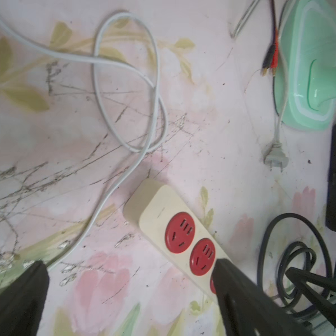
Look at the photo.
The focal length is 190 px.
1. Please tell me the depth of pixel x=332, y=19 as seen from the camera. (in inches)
14.8 in
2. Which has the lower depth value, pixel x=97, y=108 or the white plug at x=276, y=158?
Pixel x=97, y=108
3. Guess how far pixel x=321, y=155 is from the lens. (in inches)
18.7 in
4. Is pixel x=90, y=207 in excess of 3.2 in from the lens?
Yes
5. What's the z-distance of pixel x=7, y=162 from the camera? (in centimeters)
11.4 cm
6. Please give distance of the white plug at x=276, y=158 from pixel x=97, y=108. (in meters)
0.278 m
